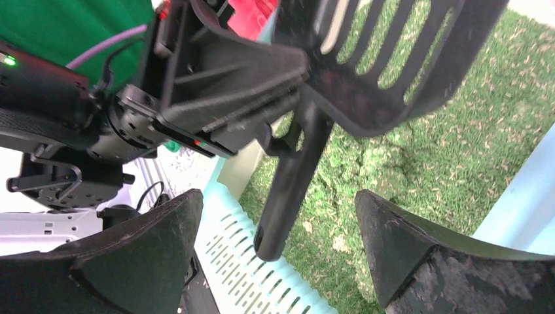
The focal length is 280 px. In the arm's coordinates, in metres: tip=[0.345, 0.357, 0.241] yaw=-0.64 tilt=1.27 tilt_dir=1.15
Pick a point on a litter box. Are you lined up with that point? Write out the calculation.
Litter box: pixel (254, 275)
Going straight down, the gripper lands at: (287, 197)
Offset right in the picture ≈ -0.122 m
Offset up in the picture ≈ -0.050 m
Picture right, in the arm's axes = (cos(yaw), sin(yaw)) = (cos(-0.64), sin(-0.64)) = (0.802, -0.597)
Picture up, in the arm's axes = (-sin(yaw), cos(yaw)) = (0.597, 0.802)
Move = offset right * picture right + offset up * picture up = -0.122 * (0.802, -0.597) + (-0.050) * (0.597, 0.802) = (-0.128, 0.033) m
Goal = tip + move = (0.345, 0.357) + (-0.128, 0.033) = (0.217, 0.390) m
Length of the move = sqrt((-0.128)^2 + 0.033^2) = 0.132 m
Lined up (within 0.02 m)? 0.132 >= 0.02, so no
